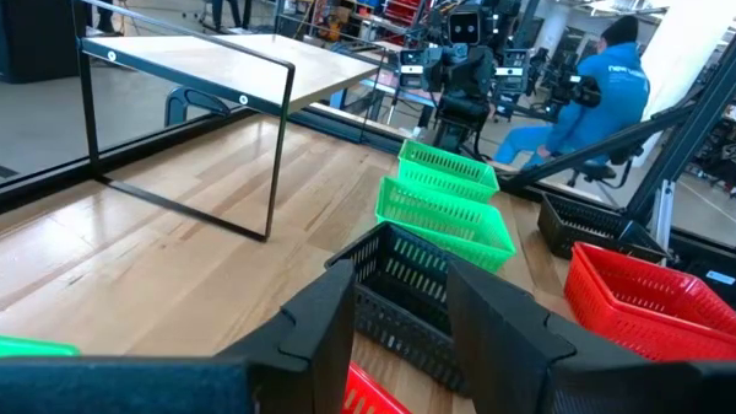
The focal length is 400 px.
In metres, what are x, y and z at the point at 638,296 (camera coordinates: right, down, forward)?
(0.314, 0.104, 0.452)

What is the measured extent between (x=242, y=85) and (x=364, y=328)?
234mm

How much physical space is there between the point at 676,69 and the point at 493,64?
10.465ft

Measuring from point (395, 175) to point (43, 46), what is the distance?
11.337ft

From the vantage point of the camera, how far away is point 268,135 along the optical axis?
67.2 cm

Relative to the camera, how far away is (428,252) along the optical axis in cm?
38.9

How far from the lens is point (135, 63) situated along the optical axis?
35.2 centimetres

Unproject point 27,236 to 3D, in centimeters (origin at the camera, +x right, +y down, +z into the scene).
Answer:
(-28.4, 2.5, 33.0)

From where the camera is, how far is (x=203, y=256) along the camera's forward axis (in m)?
0.366

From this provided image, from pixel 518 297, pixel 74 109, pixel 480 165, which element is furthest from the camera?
pixel 74 109

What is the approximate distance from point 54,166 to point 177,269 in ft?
0.618

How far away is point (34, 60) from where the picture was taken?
2.879 m

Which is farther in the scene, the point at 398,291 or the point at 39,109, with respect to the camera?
the point at 39,109

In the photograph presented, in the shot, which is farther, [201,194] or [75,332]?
[201,194]

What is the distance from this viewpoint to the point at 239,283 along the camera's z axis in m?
0.347

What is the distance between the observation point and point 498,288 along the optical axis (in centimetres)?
8.6

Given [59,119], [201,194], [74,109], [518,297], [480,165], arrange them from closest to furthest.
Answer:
[518,297], [201,194], [480,165], [59,119], [74,109]

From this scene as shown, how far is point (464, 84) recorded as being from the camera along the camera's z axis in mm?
579

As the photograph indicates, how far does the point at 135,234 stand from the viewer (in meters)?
0.369

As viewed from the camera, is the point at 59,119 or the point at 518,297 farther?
the point at 59,119

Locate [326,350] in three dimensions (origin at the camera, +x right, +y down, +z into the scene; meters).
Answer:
(-0.007, 0.024, 0.067)

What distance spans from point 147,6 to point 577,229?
15.711 ft

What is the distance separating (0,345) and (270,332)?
0.214 m
